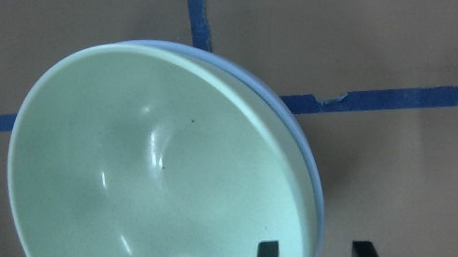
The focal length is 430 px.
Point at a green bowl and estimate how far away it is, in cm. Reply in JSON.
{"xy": [156, 163], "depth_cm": 22.2}
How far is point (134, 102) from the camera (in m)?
0.203
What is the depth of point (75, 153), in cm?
20.1
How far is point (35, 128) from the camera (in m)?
0.182
